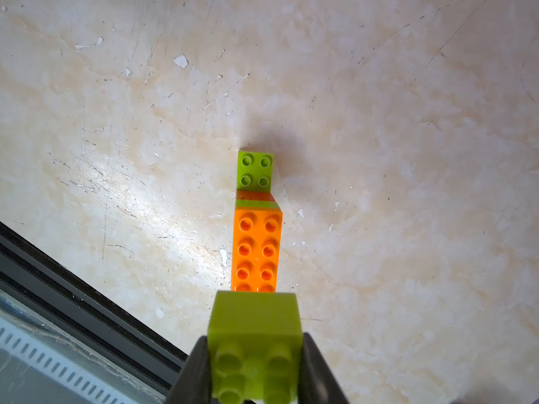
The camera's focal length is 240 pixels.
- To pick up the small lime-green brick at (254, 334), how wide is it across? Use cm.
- 3.2 cm
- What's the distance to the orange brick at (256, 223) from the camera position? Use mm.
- 163 mm
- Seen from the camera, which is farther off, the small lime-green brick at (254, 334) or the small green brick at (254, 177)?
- the small green brick
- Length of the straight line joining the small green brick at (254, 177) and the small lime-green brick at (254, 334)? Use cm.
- 15.3 cm
